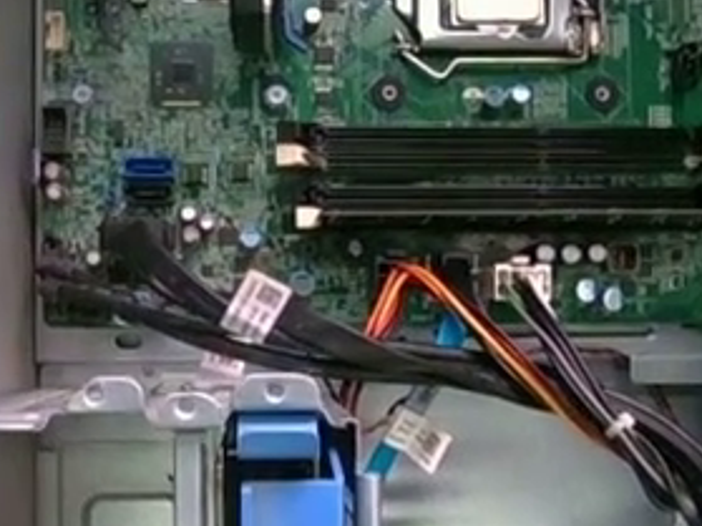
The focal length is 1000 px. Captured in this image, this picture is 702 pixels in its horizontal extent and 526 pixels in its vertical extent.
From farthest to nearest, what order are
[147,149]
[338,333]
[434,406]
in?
[434,406], [147,149], [338,333]

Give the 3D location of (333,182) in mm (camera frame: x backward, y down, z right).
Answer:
(-337, -27, -6)

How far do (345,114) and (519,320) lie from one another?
0.306 feet

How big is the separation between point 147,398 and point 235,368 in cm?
9.2

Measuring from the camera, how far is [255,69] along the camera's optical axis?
345 mm

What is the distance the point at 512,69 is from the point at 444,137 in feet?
0.118

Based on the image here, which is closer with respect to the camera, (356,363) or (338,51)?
(356,363)

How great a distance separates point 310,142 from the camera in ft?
1.077

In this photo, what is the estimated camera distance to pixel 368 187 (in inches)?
13.27

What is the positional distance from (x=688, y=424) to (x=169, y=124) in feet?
0.698

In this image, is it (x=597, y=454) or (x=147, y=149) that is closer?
(x=147, y=149)

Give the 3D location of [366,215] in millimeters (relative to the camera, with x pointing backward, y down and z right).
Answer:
(-318, -15, 4)

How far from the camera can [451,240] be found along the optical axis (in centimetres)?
34.3

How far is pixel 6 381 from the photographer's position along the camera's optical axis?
11.80 inches

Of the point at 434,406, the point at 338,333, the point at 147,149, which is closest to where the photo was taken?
the point at 338,333

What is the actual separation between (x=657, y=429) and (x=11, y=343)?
0.198 metres

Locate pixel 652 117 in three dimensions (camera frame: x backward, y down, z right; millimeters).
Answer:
(-358, -51, 105)

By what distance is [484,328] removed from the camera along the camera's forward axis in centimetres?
29.7

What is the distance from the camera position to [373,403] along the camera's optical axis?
30.0cm

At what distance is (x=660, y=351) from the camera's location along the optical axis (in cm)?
36.0

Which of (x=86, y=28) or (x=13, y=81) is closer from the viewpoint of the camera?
(x=13, y=81)

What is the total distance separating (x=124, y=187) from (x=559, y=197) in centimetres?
14.7

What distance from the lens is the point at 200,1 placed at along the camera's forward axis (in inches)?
13.56
